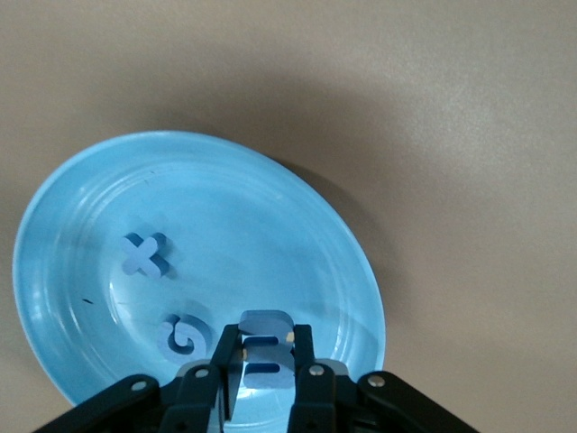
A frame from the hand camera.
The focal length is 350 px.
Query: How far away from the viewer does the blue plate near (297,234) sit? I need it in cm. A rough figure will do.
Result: ~17 cm.
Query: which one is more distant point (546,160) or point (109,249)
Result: Point (109,249).
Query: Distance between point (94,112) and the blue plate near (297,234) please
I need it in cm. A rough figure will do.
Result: ~12 cm.
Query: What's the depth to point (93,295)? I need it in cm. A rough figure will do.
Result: ~20 cm.
